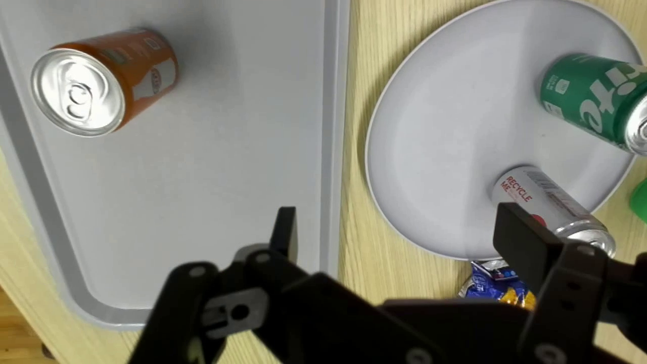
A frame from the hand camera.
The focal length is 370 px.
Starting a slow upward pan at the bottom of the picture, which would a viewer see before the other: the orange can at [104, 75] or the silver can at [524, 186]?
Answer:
the silver can
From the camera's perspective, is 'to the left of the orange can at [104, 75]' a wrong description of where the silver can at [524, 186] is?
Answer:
yes
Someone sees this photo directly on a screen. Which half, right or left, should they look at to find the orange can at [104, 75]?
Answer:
left
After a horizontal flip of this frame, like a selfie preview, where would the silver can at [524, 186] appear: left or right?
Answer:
left
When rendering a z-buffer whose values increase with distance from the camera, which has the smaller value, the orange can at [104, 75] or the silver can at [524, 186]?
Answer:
the orange can
